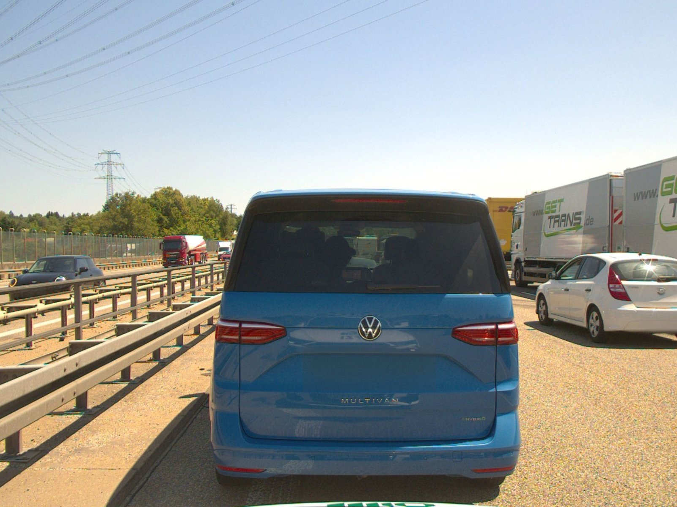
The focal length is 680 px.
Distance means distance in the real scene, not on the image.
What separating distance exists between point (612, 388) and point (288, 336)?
17.3 feet

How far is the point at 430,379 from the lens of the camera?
3783 mm

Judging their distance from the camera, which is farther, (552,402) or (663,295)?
(663,295)

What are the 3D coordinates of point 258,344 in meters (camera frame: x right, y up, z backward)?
(-0.45, -0.49, -3.82)

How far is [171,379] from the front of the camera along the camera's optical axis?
7534mm

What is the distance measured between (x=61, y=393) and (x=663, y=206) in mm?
15509

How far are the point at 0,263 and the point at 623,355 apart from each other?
48824 millimetres

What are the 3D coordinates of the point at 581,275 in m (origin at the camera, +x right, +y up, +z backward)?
(4.46, -0.38, -12.54)

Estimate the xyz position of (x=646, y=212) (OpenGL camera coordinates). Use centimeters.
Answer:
(791, 101, -1749)

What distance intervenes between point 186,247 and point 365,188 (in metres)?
71.4

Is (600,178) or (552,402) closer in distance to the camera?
(552,402)

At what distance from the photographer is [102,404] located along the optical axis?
6.36m

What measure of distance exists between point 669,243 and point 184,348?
12118 millimetres

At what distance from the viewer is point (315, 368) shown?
3795mm

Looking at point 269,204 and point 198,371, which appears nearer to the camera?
point 269,204

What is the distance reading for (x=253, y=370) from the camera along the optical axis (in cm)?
382

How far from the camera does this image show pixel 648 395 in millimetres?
7275

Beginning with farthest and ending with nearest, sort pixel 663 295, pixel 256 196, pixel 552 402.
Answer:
pixel 663 295 > pixel 552 402 > pixel 256 196

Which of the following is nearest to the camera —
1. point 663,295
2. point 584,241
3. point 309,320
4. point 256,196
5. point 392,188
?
point 309,320

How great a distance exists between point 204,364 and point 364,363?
511cm

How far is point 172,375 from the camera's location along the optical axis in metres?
7.87

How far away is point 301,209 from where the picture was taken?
386 cm

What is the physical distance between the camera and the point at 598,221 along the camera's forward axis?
67.1 ft
